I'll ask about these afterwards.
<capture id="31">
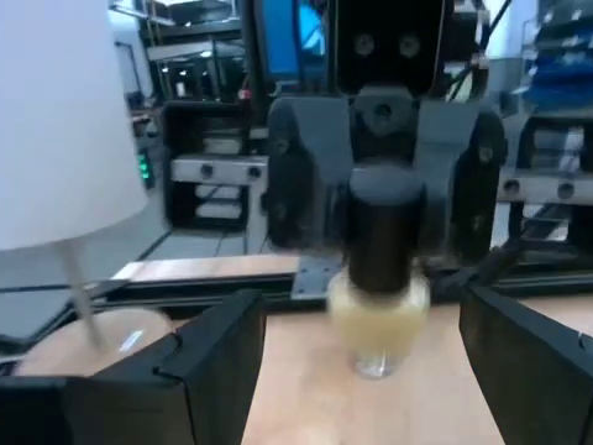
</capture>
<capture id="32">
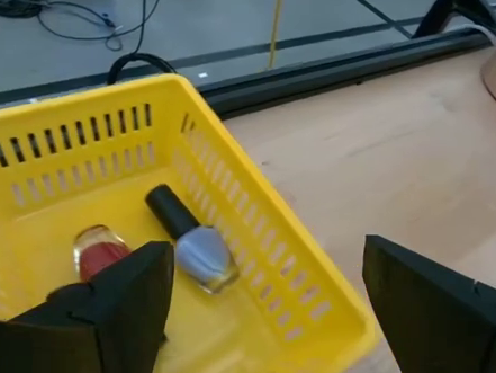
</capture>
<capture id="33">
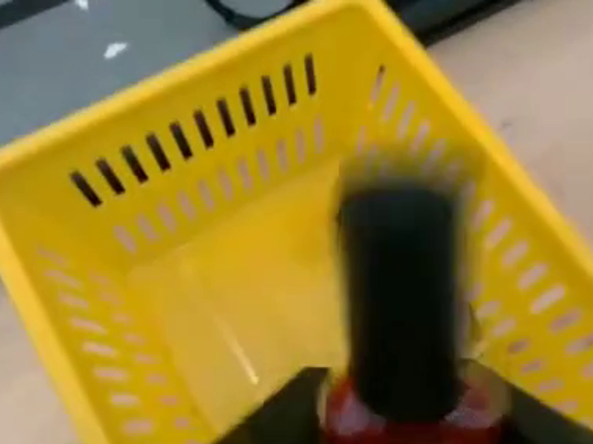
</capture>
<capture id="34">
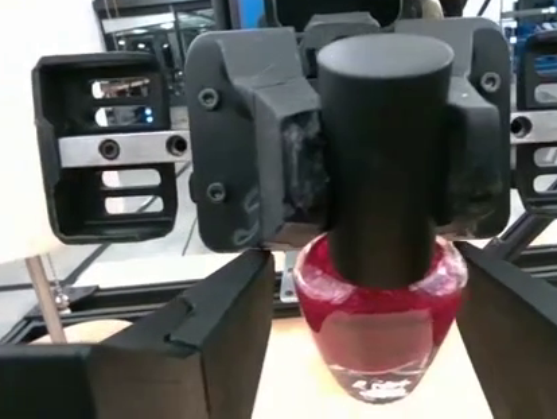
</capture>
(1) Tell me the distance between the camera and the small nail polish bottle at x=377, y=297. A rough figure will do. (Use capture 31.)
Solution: I'd estimate 101 millimetres.
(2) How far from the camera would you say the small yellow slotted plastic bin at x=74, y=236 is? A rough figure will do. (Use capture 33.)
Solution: 140 millimetres from the camera.
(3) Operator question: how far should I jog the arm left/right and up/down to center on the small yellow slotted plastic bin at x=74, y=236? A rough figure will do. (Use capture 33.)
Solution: Slide 85 millimetres to the left and 21 millimetres up.
